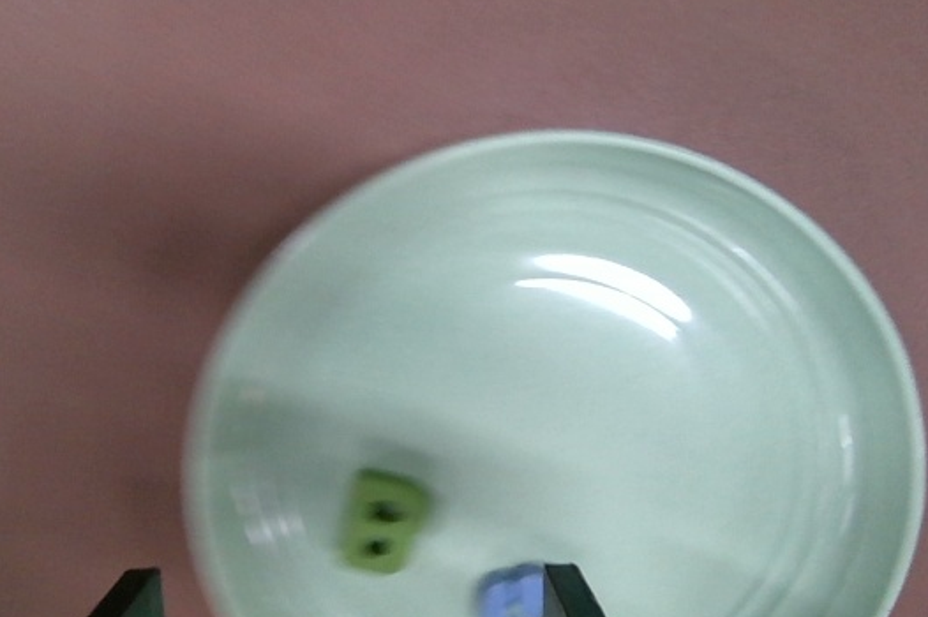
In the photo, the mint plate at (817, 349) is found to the right of the gripper.
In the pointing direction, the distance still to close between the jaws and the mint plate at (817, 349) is 2.6 centimeters.
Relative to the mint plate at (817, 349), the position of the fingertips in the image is lower.
